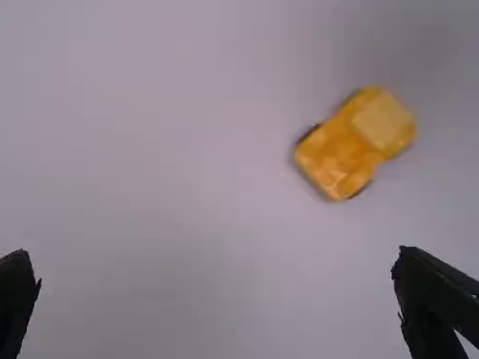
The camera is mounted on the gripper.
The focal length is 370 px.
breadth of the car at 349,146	2 in.
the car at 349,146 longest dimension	4 in.
